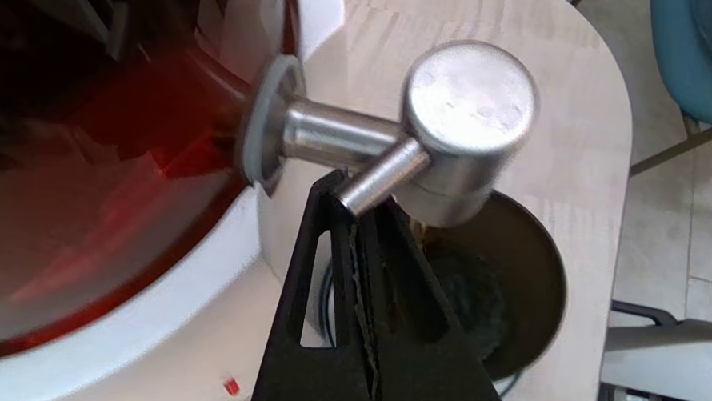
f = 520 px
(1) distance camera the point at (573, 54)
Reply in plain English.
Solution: 0.419 meters, roughly.
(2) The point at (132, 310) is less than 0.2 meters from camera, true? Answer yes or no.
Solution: Yes
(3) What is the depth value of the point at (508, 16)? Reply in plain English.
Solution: Approximately 0.432 meters.
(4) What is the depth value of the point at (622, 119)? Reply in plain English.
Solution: The camera is 0.397 meters from the point at (622, 119).
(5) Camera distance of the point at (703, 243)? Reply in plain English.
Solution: Depth: 1.135 meters.
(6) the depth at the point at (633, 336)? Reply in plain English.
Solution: About 0.844 meters.
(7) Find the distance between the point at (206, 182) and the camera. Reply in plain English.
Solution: The depth is 0.122 meters.
